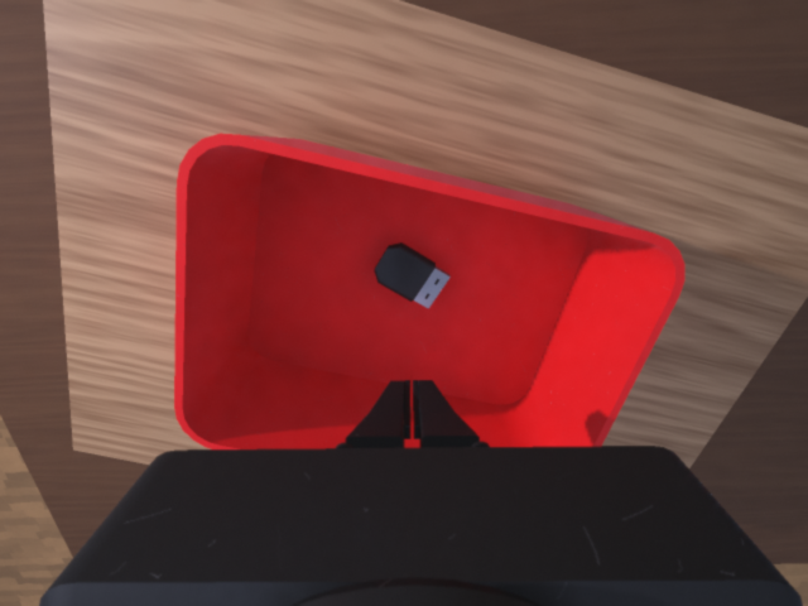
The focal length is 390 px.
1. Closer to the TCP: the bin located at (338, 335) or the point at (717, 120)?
the bin located at (338, 335)
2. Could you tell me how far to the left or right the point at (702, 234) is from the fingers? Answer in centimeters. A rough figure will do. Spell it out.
right eighteen centimetres
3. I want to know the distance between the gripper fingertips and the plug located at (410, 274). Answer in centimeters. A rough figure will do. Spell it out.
ten centimetres
